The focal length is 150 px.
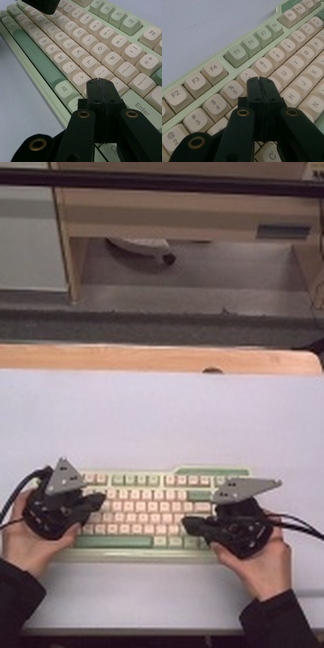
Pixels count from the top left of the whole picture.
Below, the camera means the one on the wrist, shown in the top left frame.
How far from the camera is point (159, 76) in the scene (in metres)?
0.123

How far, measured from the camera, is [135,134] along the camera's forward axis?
54 millimetres

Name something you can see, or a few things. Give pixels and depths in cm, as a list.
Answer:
- keyboard [104,50]: 15.3 cm

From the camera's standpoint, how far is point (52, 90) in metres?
0.152

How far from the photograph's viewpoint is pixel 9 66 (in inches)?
8.50

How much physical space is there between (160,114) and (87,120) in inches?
2.98

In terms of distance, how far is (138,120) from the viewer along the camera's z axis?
62 mm

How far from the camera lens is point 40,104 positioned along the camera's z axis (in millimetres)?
172

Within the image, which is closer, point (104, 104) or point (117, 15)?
point (104, 104)

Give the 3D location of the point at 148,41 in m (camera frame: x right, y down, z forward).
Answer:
(0.067, -0.040, 0.144)

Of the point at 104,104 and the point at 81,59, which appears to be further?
the point at 81,59

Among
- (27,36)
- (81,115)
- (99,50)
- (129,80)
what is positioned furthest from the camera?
(27,36)

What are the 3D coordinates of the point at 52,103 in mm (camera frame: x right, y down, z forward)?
(-28, 22, 146)

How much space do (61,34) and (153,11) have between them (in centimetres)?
14.4

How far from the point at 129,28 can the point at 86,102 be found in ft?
0.369

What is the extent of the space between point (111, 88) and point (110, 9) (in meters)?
0.127

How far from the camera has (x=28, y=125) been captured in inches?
6.36

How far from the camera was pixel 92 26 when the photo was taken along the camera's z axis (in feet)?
0.567
